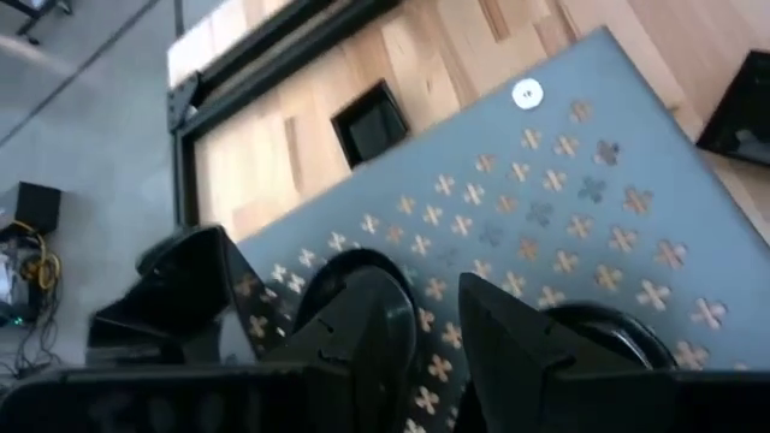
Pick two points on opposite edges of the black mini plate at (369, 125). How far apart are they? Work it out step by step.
Physical size ≈ 6.1 cm
Edges: (338, 138), (399, 108)
Apparent size = √((399 − 338)² + (138 − 108)²) = 68 px
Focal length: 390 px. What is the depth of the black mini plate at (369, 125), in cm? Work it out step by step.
Depth = focal length × physical size ÷ apparent size = 390 × 6.1 ÷ 68 = 35.0 cm
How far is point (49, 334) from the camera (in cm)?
231.0
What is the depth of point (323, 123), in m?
0.387
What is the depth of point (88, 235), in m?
2.338
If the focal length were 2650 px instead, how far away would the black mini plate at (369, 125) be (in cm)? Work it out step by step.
Depth = focal length × physical size ÷ apparent size = 2650 × 6.1 ÷ 68 = 237.7 cm
